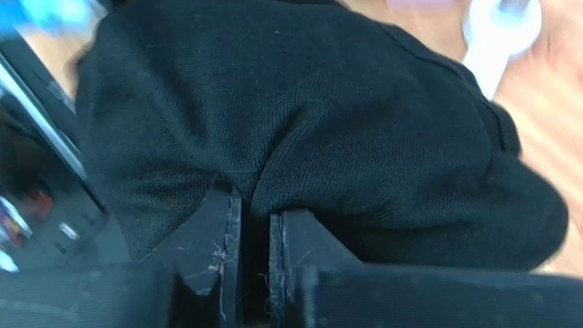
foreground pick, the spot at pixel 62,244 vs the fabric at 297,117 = fabric at 297,117
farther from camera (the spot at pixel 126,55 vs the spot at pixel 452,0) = spot at pixel 452,0
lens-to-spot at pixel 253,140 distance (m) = 0.112
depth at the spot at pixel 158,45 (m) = 0.125
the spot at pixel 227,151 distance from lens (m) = 0.111
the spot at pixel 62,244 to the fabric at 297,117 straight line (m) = 0.444
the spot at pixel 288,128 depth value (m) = 0.115
